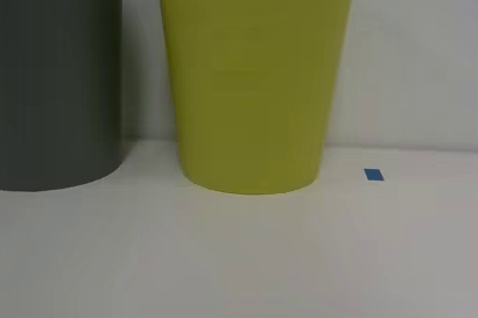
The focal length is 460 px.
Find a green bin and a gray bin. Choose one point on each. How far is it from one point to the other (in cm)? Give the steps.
Green bin: pixel (253, 65), depth ≈ 40.5 cm
Gray bin: pixel (53, 58), depth ≈ 40.2 cm
Offset across the image ≈ 17.8 cm
Depth offset = 40.5 − 40.2 = 0.3 cm
Total distance = √(offset across the image² + depth offset²) = √(17.8² + 0.3²) = 17.8 cm
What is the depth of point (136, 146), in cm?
59.4
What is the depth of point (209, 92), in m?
0.425
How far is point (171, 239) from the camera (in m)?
0.376
